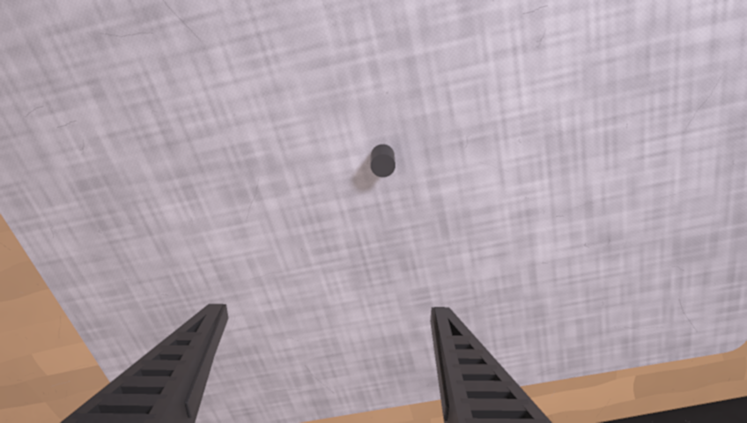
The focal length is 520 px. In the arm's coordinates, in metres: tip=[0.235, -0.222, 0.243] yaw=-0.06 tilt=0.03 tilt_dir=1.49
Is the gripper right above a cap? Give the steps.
Cap: at (382, 160)
Going straight down, the gripper lands at: (357, 85)
Offset right in the image ~ 0.017 m
Offset up in the image ~ -0.042 m
Image right, in the arm's axes = (cos(yaw), sin(yaw)) = (cos(-0.06), sin(-0.06)) = (0.998, -0.060)
Image up, in the arm's axes = (-sin(yaw), cos(yaw)) = (0.060, 0.998)
Move = offset right * image right + offset up * image up = 0.017 * (0.998, -0.060) + (-0.042) * (0.060, 0.998) = (0.014, -0.043) m
Target = tip + move = (0.235, -0.222) + (0.014, -0.043) = (0.249, -0.265) m
Distance to move = sqrt(0.014**2 + (-0.043)**2) = 0.045 m
Lined up (within 0.02 m)? 0.045 >= 0.02, so no
